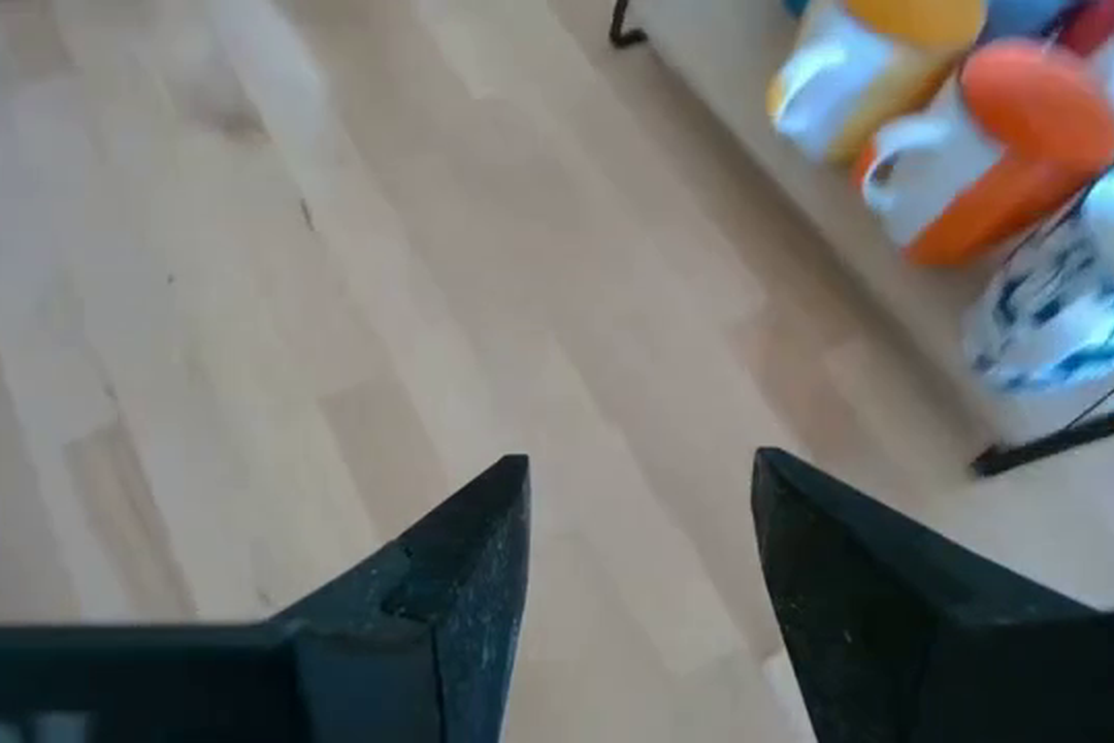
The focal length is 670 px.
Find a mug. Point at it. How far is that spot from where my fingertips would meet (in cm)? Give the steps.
Where the fingertips would meet: pixel (644, 486), depth ≈ 10.9 cm
Mug: pixel (972, 166), depth ≈ 32.9 cm
Forward = object depth - fingertip depth = 32.9 - 10.9 = 22.0 cm
Right of the fingertips ≈ 18.4 cm
Down from the fingertips ≈ -12.1 cm
Distance = sqrt(forward^2 + right^2 + down^2) = sqrt(22.0^2 + 18.4^2 + (-12.1)^2) = 31.1 cm
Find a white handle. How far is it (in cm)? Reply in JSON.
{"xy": [916, 133], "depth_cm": 33.6}
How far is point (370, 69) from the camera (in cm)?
48.2
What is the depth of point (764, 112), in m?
0.45
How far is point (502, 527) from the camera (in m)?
0.08
